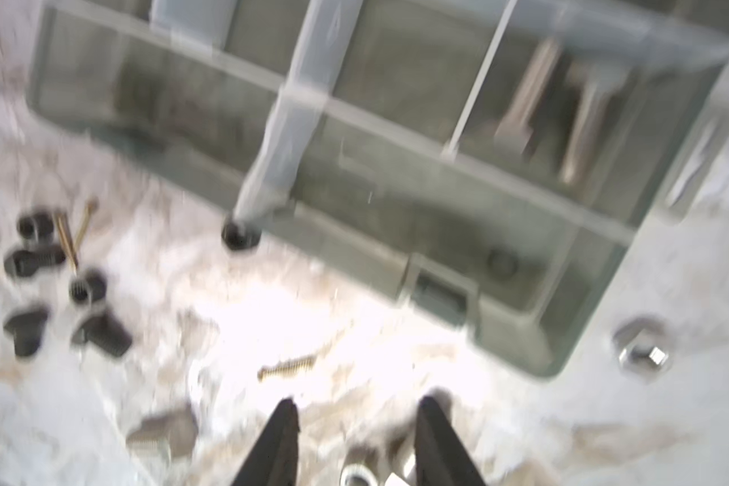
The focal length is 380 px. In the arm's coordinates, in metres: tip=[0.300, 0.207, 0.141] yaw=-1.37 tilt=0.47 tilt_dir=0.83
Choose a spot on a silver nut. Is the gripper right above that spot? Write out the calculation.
Silver nut: pixel (358, 483)
Going straight down, the gripper lands at: (405, 305)
Gap right in the image ≈ -0.036 m
Gap up in the image ≈ -0.124 m
Image right, in the arm's axes = (cos(yaw), sin(yaw)) = (cos(-1.37), sin(-1.37)) = (0.199, -0.980)
Image up, in the arm's axes = (-sin(yaw), cos(yaw)) = (0.980, 0.199)
Move = gap right × image right + gap up × image up = -0.036 × (0.199, -0.980) + (-0.124) × (0.980, 0.199) = (-0.129, 0.011) m
Target = tip + move = (0.300, 0.207) + (-0.129, 0.011) = (0.171, 0.218) m
Length of the move = √((-0.129)² + 0.011²) = 0.129 m
Lined up (within 0.02 m)? 0.129 ≥ 0.02, so no
